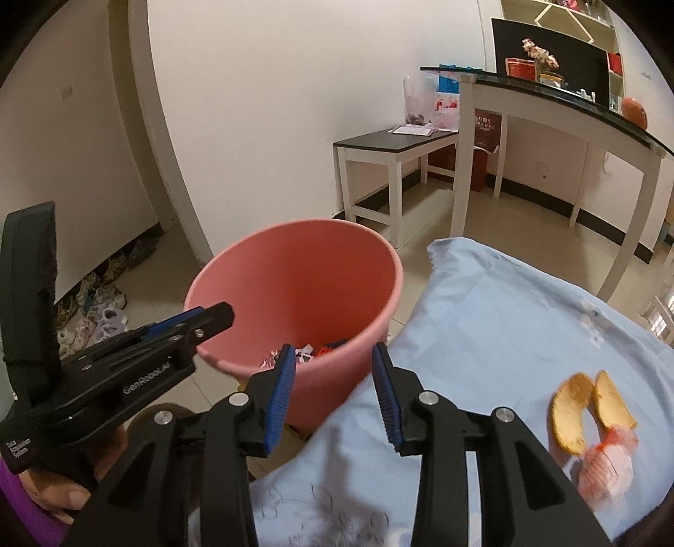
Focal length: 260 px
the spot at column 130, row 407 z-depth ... 68 mm
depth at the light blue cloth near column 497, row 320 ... 213 mm
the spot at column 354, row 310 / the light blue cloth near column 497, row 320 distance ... 181 mm
